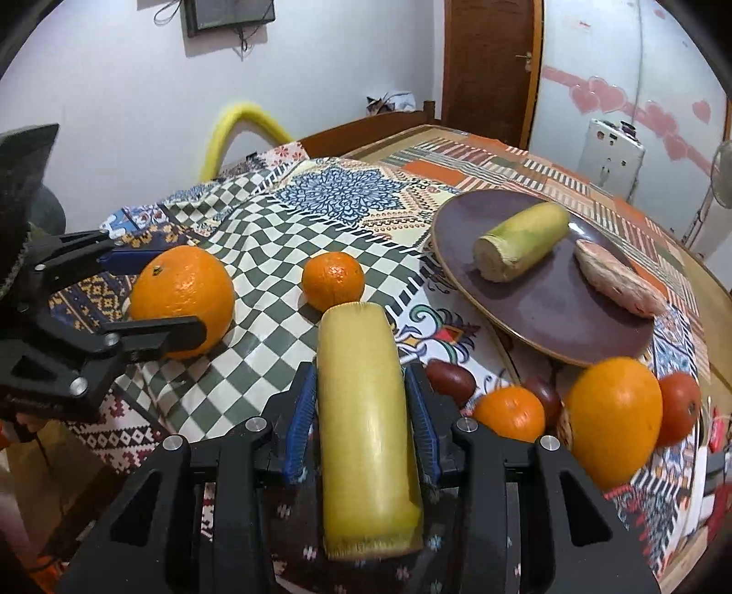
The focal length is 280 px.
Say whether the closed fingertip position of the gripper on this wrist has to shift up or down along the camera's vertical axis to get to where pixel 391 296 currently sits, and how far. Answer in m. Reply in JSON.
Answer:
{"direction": "up", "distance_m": 0.041}

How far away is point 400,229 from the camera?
0.230 m

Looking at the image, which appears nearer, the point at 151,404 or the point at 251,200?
the point at 151,404

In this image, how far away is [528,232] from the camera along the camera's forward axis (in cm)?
15.2

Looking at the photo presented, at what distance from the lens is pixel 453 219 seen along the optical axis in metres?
0.202

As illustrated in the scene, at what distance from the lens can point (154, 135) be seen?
0.742 metres

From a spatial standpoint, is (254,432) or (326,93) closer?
(254,432)

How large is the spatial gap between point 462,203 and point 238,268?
0.185 meters

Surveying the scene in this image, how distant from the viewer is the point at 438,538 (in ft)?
0.272

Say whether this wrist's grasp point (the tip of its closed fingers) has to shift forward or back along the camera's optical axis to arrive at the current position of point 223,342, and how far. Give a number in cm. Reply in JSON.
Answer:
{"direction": "forward", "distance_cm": 2.5}

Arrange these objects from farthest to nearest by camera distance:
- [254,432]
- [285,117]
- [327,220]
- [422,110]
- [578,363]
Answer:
[285,117]
[422,110]
[327,220]
[578,363]
[254,432]

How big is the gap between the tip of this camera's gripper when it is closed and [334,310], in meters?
0.035

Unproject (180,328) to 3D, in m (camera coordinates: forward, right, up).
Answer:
(0.110, -0.080, -0.011)

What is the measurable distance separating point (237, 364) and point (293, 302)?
2.07 inches

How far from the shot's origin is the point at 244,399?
0.431 feet

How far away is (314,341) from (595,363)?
0.511 feet

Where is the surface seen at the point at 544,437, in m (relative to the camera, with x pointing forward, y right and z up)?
(0.065, 0.056, -0.040)

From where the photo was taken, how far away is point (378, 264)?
0.198 metres

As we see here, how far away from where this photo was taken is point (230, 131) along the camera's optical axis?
100.9 cm

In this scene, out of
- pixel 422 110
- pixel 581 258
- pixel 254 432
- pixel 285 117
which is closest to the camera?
pixel 254 432

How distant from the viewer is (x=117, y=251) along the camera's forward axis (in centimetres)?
12.6

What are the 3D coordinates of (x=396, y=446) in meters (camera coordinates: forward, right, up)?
(0.086, 0.013, -0.048)

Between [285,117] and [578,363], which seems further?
[285,117]

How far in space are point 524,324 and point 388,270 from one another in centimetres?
9.7

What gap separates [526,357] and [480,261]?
6.5 centimetres

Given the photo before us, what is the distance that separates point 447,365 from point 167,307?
5.41 inches

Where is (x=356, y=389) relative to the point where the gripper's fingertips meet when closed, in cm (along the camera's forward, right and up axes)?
(-3.0, -0.2, 0.5)
